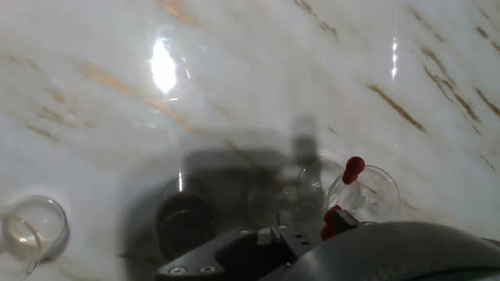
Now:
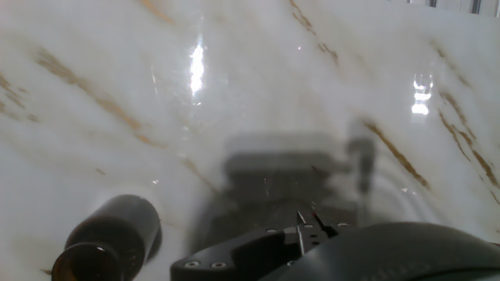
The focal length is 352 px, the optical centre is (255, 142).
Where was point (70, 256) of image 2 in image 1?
[169, 224]
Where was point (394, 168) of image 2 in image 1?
[395, 118]
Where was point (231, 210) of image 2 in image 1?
[268, 176]
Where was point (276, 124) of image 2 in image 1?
[295, 97]
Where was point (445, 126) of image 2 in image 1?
[430, 77]
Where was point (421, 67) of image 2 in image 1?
[404, 31]
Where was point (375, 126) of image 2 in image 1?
[375, 86]
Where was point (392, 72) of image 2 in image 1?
[382, 38]
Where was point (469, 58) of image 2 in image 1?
[441, 17]
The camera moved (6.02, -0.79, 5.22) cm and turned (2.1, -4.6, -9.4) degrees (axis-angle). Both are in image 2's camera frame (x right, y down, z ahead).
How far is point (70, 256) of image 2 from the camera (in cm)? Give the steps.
Same point in image 1: (169, 224)
Lens distortion: small
Without the rotation = (169, 224) rotated by (-2.1, 4.6, 9.4) degrees = (185, 223)
Disparity in x = 185 - 70 = 115 px
Pixels from centre = 185 - 255 = -70 px
Depth = (focal length * move right - pixels from centre * move ahead) / disparity = (352 * 6.02 - (-70) * 5.22) / 115 = (2119.04 - (-365.4)) / 115 = 2484.44 / 115 = 21.6 cm
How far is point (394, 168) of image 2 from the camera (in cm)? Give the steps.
Same point in image 1: (395, 118)
Lens distortion: small
Without the rotation = (395, 118) rotated by (-2.1, 4.6, 9.4) degrees = (430, 157)
Disparity in x = 430 - 394 = 36 px
Pixels from centre = 430 - 255 = 175 px
Depth = (focal length * move right - pixels from centre * move ahead) / disparity = (352 * 6.02 - 175 * 5.22) / 36 = (2119.04 - 913.5) / 36 = 1205.54 / 36 = 33.5 cm
